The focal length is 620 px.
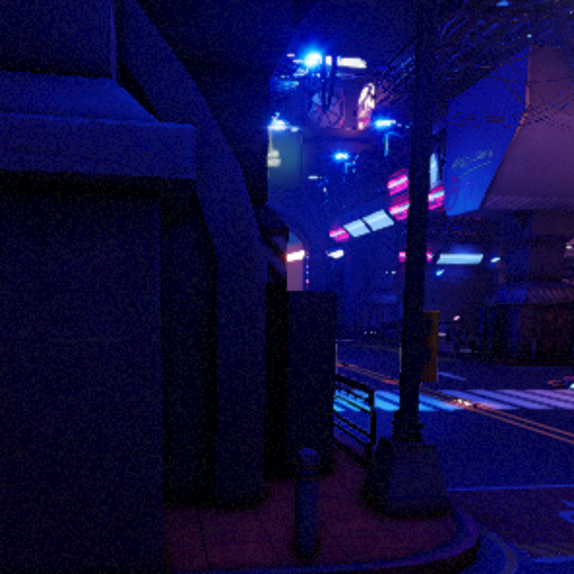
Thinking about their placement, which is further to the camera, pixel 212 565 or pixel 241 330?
pixel 241 330

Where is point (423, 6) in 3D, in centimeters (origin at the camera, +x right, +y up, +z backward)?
(154, 311, -783)

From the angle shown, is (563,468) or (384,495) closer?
(384,495)

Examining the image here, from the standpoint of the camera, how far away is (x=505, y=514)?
7.92m

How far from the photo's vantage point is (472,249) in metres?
63.0

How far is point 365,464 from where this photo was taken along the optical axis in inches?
373

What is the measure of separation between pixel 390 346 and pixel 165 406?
37876mm

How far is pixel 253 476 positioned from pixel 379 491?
159cm

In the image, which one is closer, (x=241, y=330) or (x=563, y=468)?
(x=241, y=330)

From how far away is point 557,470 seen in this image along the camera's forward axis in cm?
1035

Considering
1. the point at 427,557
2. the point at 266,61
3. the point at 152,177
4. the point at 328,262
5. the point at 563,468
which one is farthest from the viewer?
the point at 328,262

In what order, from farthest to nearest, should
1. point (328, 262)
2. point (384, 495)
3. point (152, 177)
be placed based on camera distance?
point (328, 262) → point (384, 495) → point (152, 177)

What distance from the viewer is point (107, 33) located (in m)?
5.87

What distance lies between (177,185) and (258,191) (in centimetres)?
463

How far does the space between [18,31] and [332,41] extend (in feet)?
24.4

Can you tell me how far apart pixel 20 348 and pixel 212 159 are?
330cm

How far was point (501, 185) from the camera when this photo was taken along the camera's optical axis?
31.1m

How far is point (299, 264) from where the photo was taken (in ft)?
225

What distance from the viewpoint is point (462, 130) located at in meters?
34.0

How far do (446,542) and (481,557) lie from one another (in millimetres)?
455

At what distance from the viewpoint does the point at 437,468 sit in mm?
7477

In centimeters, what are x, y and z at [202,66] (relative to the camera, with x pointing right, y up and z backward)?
(-126, 312, -974)

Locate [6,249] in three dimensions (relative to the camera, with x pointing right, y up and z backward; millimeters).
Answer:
(-2339, 281, -5189)
